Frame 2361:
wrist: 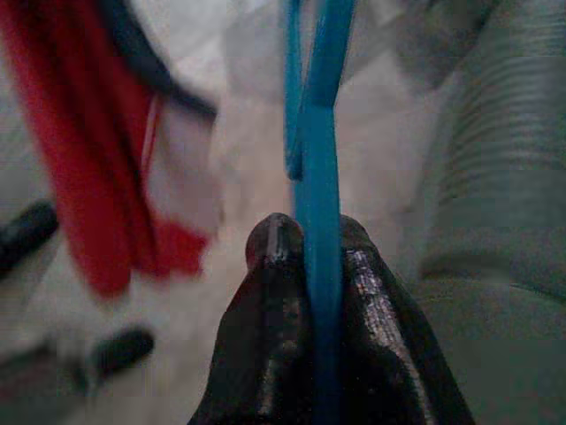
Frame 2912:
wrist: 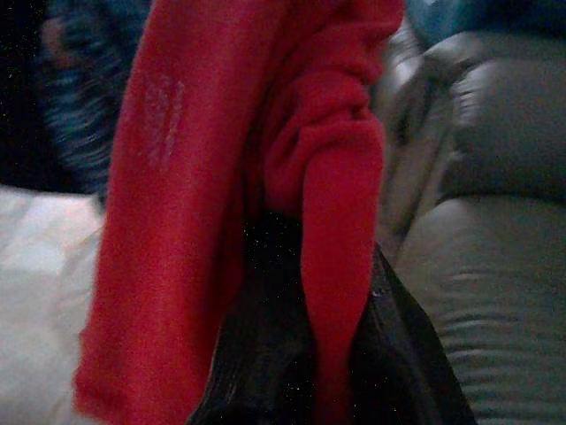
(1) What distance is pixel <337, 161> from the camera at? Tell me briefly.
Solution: Its depth is about 0.061 m.
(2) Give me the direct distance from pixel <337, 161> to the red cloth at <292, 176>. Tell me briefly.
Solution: It's about 0.011 m.
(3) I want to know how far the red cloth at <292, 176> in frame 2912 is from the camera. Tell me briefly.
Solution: About 0.070 m.
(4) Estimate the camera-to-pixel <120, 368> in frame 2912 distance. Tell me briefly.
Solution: Close to 0.107 m.
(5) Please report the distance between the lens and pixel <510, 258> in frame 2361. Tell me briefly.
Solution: It's about 0.368 m away.
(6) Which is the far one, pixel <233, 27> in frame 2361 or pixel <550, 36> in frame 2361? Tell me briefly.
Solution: Pixel <233, 27> in frame 2361 sits farther back.
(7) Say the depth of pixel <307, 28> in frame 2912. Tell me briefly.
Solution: I'd estimate 0.074 m.
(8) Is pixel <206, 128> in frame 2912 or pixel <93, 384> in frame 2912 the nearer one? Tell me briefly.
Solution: Pixel <206, 128> in frame 2912 is closer.
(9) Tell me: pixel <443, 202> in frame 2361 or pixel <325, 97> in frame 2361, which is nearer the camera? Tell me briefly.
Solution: Pixel <325, 97> in frame 2361.
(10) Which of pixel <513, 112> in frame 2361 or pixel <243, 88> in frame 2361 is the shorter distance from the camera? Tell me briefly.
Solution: Looks like pixel <513, 112> in frame 2361.
